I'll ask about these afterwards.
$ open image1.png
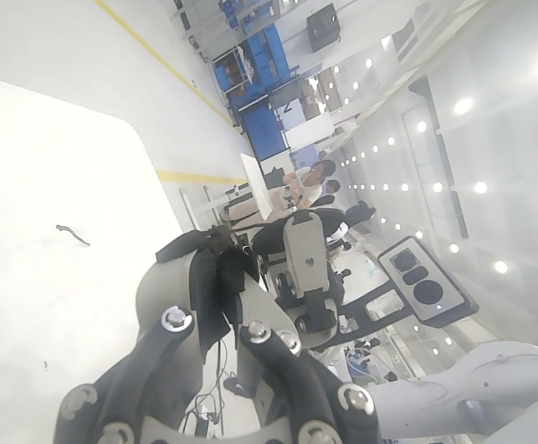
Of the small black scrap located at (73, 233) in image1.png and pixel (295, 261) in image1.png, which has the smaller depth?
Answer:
Pixel (295, 261) in image1.png.
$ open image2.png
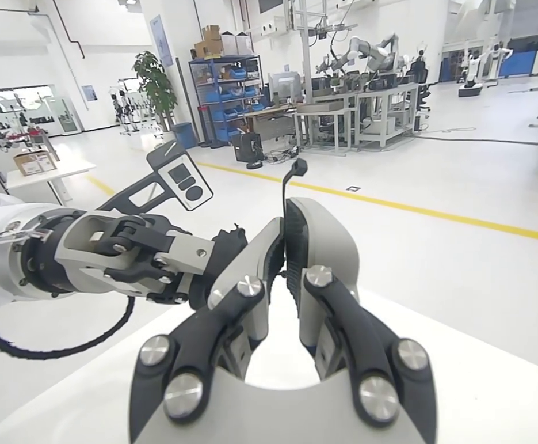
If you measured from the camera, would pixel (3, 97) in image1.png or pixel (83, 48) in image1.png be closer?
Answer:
Pixel (3, 97) in image1.png is in front.
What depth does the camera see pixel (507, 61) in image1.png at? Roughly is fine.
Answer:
Close to 638 cm.
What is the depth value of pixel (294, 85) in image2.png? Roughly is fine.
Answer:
Roughly 411 cm.
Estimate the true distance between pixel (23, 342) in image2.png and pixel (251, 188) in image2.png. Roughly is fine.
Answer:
My estimate is 225 cm.
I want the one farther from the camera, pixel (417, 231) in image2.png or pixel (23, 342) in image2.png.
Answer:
That's pixel (417, 231) in image2.png.
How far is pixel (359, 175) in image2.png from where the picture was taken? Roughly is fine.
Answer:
The depth is 296 cm.
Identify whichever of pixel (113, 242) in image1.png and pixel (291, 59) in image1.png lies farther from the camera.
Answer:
Pixel (291, 59) in image1.png, by depth.
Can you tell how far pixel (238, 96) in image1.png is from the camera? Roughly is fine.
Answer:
It's 671 cm away.
